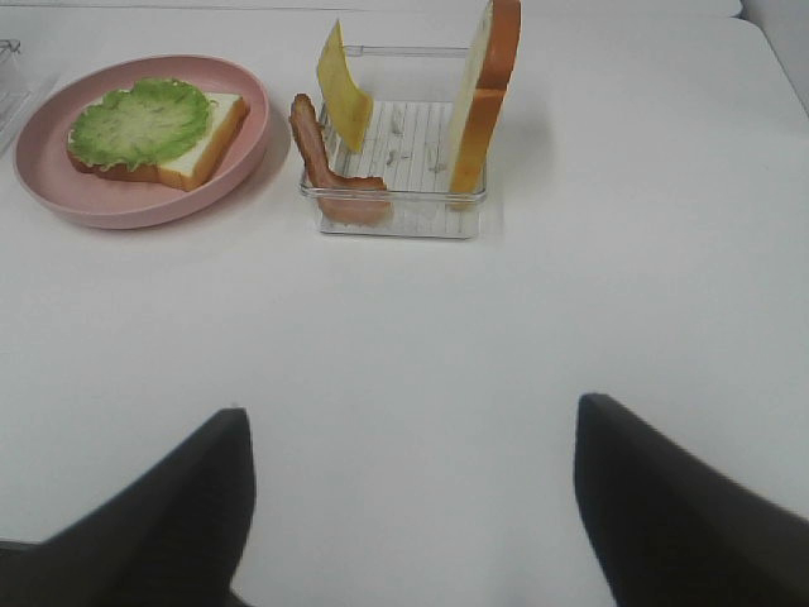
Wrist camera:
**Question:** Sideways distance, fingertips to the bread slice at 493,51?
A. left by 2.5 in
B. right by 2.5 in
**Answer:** B

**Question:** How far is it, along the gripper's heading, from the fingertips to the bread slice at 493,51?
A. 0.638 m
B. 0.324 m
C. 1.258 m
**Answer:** B

